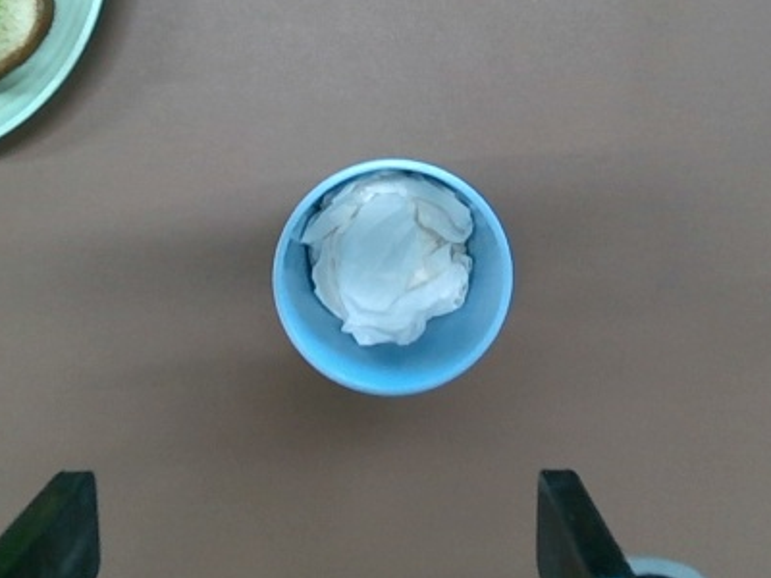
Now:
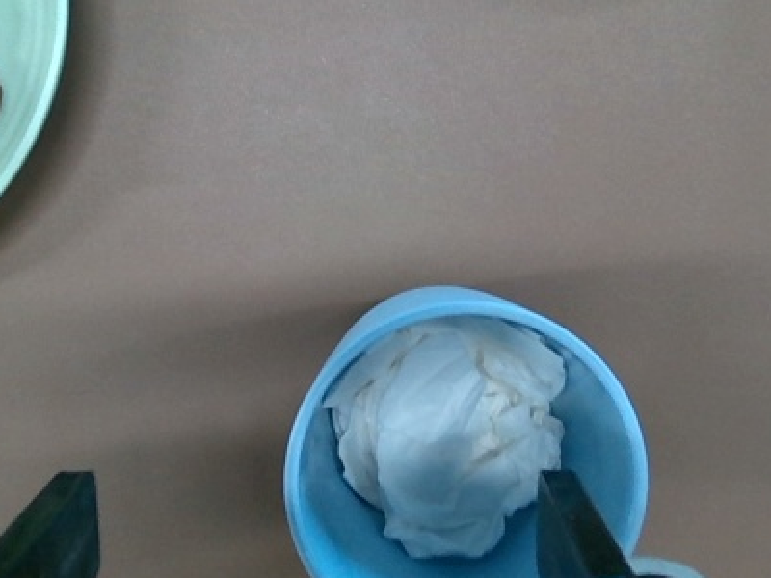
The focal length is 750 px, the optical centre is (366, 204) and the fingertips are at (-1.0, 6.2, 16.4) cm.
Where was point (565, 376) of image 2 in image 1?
[473, 225]
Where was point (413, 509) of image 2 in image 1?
[362, 313]
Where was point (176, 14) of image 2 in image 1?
out of view
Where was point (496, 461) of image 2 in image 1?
[424, 287]
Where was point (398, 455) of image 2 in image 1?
[353, 277]
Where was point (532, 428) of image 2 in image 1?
[451, 263]
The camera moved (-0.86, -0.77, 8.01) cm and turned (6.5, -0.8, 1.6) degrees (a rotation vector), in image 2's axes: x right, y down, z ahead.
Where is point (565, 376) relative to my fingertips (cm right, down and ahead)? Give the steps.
In image 1: (473, 225)
Lens distortion: small
With the camera's turn undone = (473, 225) rotated by (-6.5, 0.8, -1.6) degrees = (487, 308)
Disparity in x = 487 - 565 = -78 px
Pixels from centre = 487 - 366 = 121 px
Depth = (focal length · move right - pixels from centre · move ahead) / disparity = (750 · (-0.86) - 121 · 8.01) / (-78) = (-645 - 969.21) / (-78) = -1614.21 / (-78) = 20.7 cm
Right of the camera = (x - centre x) · depth / focal length = (565 - 366) · 20.7 / 750 = 5.5 cm
Down from the camera = (y - centre y) · depth / focal length = (376 - 204) · 20.7 / 750 = 4.7 cm
Offset = (right, down, depth) - fingertips = (5.5, 4.7, 20.7) - (-1.0, 6.2, 16.4) = (6.5, -1.5, 4.3) cm
Would the fingertips close on that exact spot? no
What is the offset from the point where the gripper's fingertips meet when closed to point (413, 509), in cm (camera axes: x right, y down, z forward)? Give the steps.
In image 1: (362, 313)
Lens distortion: small
With the camera's turn undone = (362, 313) rotated by (-6.5, 0.8, -1.6) degrees = (377, 402)
Disparity in y = 402 - 509 = -107 px
Pixels from centre = 402 - 204 = 198 px
Depth = (focal length · move down - pixels from centre · move ahead) / disparity = (750 · (-0.77) - 198 · 8.01) / (-107) = (-577.5 - 1585.98) / (-107) = -2163.48 / (-107) = 20.2 cm
Right of the camera = (x - centre x) · depth / focal length = (413 - 366) · 20.2 / 750 = 1.3 cm
Down from the camera = (y - centre y) · depth / focal length = (509 - 204) · 20.2 / 750 = 8.2 cm
Offset = (right, down, depth) - fingertips = (1.3, 8.2, 20.2) - (-1.0, 6.2, 16.4) = (2.3, 2.0, 3.8) cm
Would the fingertips close on that exact spot? no
